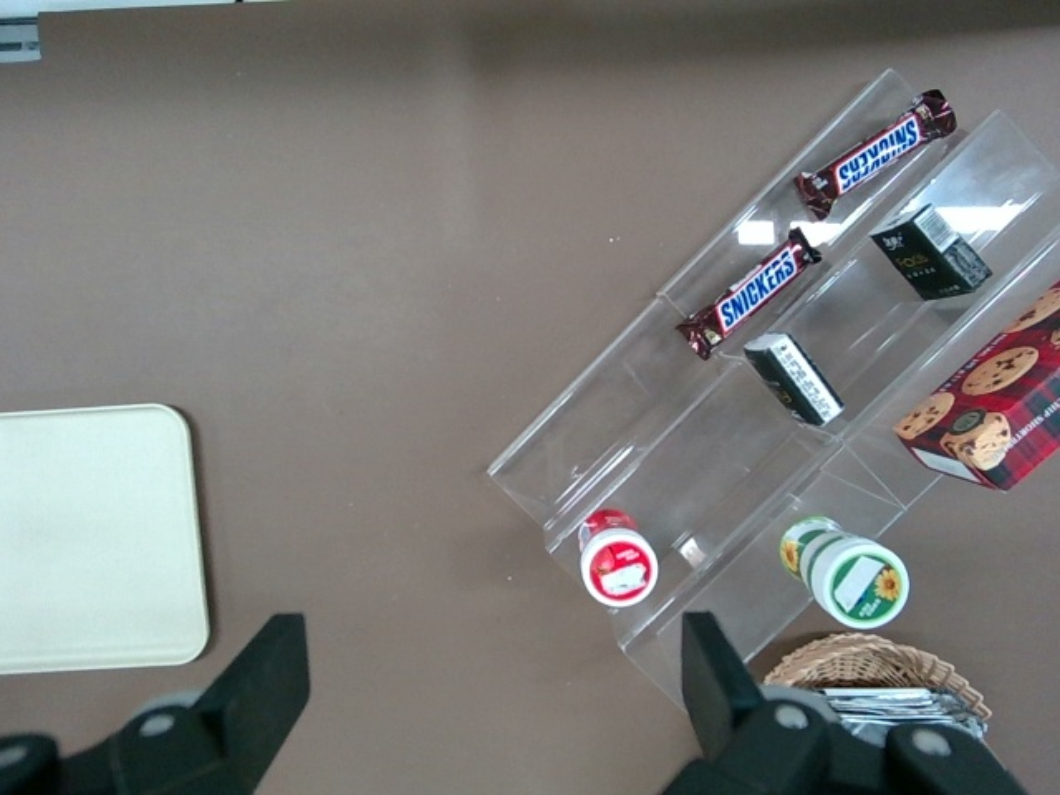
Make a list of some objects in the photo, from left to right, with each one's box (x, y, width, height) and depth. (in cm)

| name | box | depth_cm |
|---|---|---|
| white container with red lid | [578, 508, 80, 100] | 41.4 |
| chocolate bar | [676, 229, 146, 130] | 54.1 |
| chocolate bar | [744, 333, 99, 93] | 45.7 |
| white container with green label | [780, 517, 129, 112] | 37.9 |
| small black box | [871, 205, 121, 95] | 47.6 |

